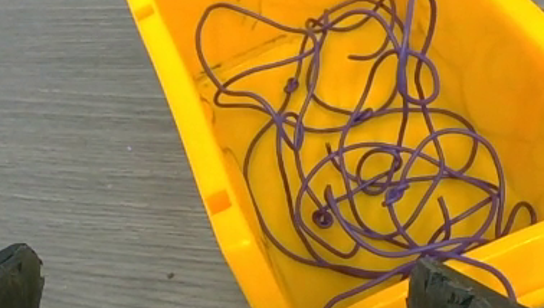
**Question:** What's the camera's distance to the spot at pixel (102, 205) in millimeters?
**Answer:** Close to 286 mm.

**Question:** Does the spot at pixel (62, 133) or the spot at pixel (331, 205) sit farther from the camera?
**Answer:** the spot at pixel (62, 133)

**Question:** From the spot at pixel (62, 133), how far is the spot at pixel (102, 205) in millimeters?
**Answer:** roughly 52 mm

**Question:** Camera-to-spot at pixel (344, 117) range in millimeters?
**Answer:** That's 283 mm.

**Question:** Find the depth of the spot at pixel (141, 167). Answer in millimeters.
**Answer:** It's 293 mm away.

**Question:** Tell me the distance from the camera to the spot at pixel (400, 249). Answer in millimeters.
**Answer:** 245 mm or so.

